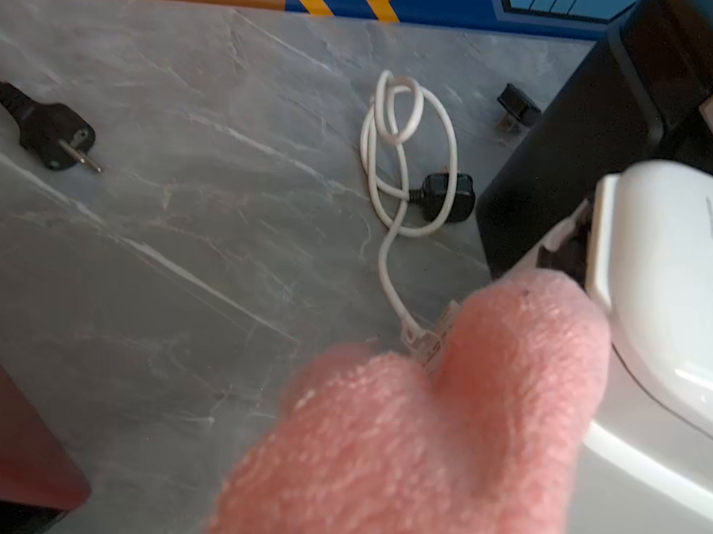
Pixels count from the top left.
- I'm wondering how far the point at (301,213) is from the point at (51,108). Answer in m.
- 0.166 meters
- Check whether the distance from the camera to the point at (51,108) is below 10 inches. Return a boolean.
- false
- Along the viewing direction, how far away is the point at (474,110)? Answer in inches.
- 20.3 inches
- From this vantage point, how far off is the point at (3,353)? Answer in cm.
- 30.9 centimeters
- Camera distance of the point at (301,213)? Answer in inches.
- 15.7 inches
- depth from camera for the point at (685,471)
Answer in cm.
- 13.7 centimeters
